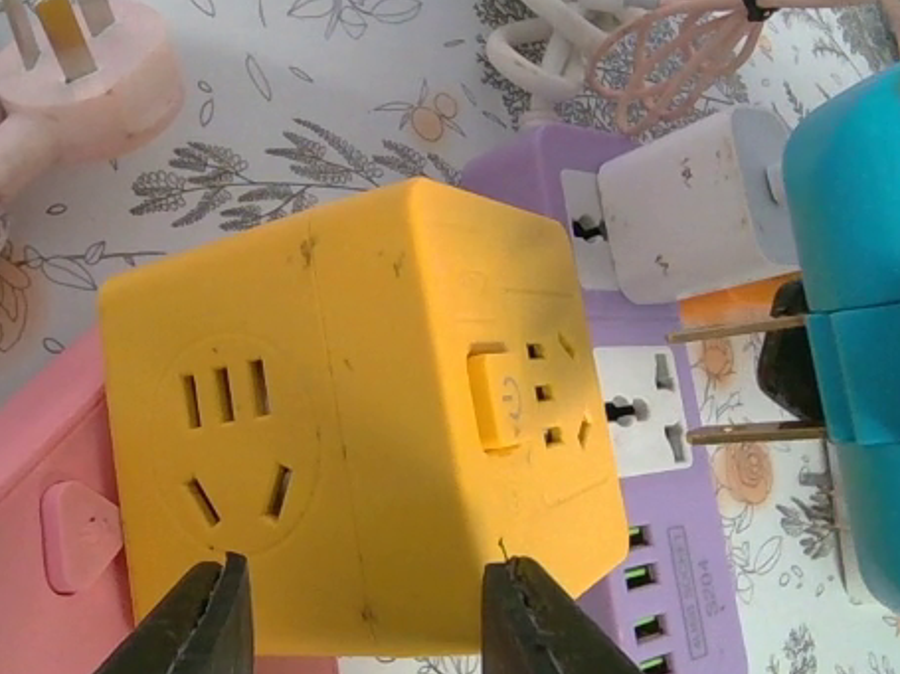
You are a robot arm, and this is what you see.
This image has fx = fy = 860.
<question>Is `depth(the purple power strip) - depth(the block at x=299, y=335)` positive or negative?
a) negative b) positive</question>
<answer>b</answer>
<question>After the wrist spins the camera half a turn around its viewing axis, where would the plug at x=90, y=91 be relative to the purple power strip: right or left?
a) right b) left</question>
<answer>a</answer>
<question>In image terms, which way, right or left, should the gripper shift to go from the purple power strip over to the block at x=299, y=335?
a) left b) right</question>
<answer>a</answer>
<question>If the block at x=299, y=335 slid into the plug, which way would the plug get knocked from the camera's view, right or left?
a) right b) left</question>
<answer>b</answer>
<question>Would a camera move just long enough to touch the block at x=299, y=335 be too short to touch the purple power strip?
a) yes b) no</question>
<answer>a</answer>
